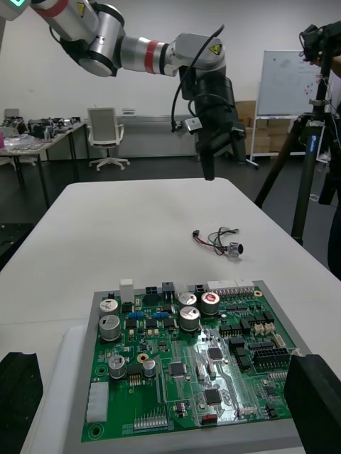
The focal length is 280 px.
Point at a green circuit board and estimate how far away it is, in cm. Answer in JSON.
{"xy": [257, 386], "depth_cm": 20.4}
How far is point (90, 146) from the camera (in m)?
4.839
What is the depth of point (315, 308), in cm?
49.6
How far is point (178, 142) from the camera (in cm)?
502.6
